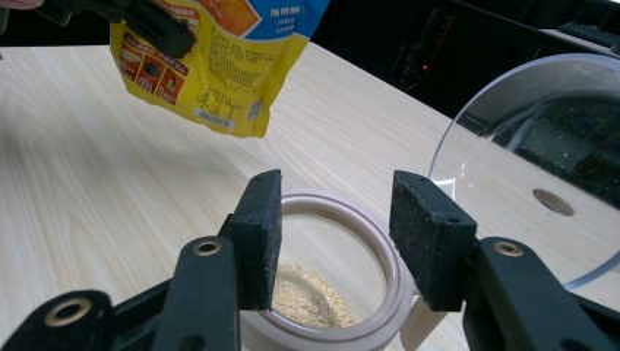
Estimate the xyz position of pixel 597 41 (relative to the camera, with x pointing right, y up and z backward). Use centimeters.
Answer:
(105.1, 49.1, -115.1)

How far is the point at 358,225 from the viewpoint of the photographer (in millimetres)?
152

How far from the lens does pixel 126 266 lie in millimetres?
202

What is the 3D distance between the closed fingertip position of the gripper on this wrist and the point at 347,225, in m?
0.050

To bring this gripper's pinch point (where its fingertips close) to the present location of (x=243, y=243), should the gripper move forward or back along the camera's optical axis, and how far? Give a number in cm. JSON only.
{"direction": "back", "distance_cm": 3.9}

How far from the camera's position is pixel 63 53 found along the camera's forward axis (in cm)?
39.4

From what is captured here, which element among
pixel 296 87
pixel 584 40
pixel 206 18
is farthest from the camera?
pixel 584 40

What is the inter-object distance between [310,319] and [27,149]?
0.270 meters

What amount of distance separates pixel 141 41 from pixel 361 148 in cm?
25.4

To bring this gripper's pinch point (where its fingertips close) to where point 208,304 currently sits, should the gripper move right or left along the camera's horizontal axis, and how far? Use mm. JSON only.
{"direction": "left", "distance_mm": 26}

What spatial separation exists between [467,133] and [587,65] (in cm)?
4.8

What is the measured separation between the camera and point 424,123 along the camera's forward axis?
50.0 centimetres

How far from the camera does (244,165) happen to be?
1.018 feet

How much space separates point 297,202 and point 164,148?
0.670 ft

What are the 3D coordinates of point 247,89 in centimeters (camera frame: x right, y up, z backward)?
(-4.6, 6.6, -24.2)

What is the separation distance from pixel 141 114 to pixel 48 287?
7.95 inches

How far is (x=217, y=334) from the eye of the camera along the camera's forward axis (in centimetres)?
4.9

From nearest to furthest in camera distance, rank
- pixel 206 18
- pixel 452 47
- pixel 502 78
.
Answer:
pixel 502 78
pixel 206 18
pixel 452 47

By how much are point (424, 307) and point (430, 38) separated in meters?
2.120

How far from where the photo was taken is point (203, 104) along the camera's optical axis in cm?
25.4

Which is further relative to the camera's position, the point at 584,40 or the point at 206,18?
the point at 584,40

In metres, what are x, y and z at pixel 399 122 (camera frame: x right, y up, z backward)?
(0.138, 0.082, -0.479)

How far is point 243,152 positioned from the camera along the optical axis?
0.327 meters

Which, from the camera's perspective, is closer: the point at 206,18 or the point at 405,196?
the point at 405,196

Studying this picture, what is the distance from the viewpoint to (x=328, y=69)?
581 mm

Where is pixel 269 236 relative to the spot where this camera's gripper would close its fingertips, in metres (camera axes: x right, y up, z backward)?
(-0.019, -0.006, 0.035)
